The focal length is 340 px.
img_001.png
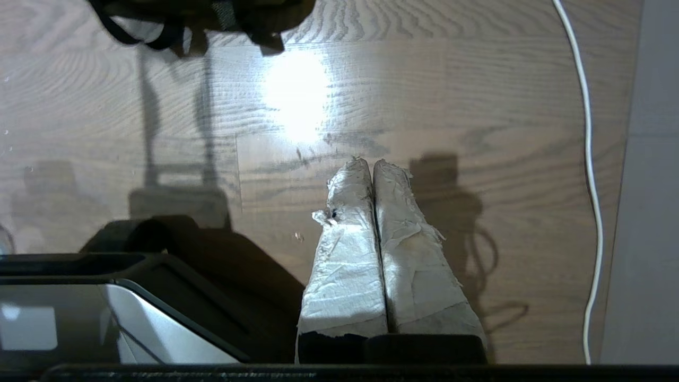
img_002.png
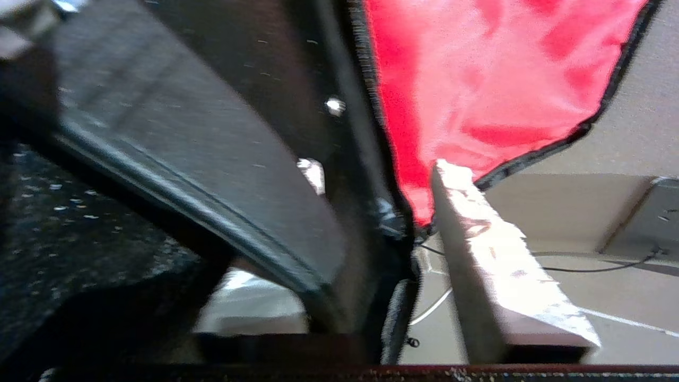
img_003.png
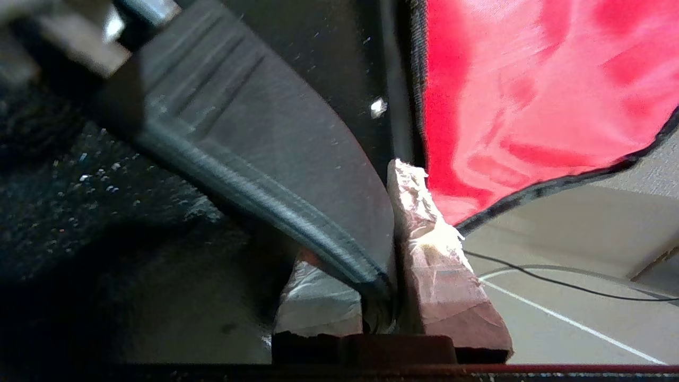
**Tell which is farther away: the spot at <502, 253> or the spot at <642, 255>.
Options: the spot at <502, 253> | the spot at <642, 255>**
the spot at <502, 253>

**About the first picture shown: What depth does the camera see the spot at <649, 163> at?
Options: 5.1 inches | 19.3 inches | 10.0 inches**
19.3 inches

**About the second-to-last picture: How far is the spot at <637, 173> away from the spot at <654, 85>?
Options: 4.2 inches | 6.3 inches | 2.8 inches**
4.2 inches

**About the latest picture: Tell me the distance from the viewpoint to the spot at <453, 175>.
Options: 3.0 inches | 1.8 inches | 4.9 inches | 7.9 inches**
7.9 inches

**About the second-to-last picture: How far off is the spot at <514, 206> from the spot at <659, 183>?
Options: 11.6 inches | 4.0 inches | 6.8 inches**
6.8 inches

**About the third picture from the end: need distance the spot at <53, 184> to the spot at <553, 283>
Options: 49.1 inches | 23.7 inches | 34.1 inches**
34.1 inches

